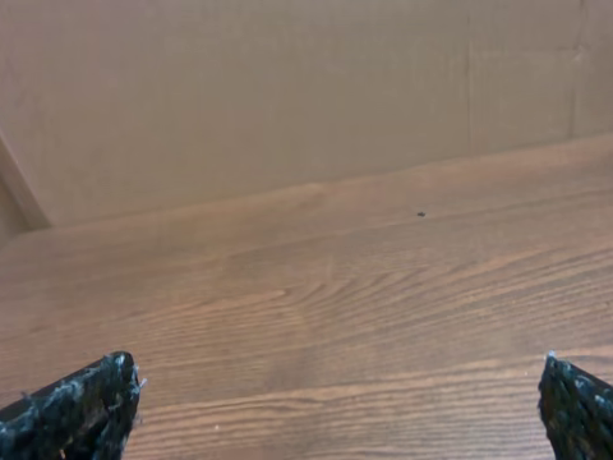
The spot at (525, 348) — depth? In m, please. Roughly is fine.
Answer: 0.28 m
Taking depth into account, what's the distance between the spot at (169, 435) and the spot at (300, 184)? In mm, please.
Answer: 403 mm
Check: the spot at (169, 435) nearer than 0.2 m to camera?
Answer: no
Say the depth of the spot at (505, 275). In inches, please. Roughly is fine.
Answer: 14 in
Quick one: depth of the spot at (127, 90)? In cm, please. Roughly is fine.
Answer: 59 cm
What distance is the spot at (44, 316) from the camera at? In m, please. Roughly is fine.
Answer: 0.47 m
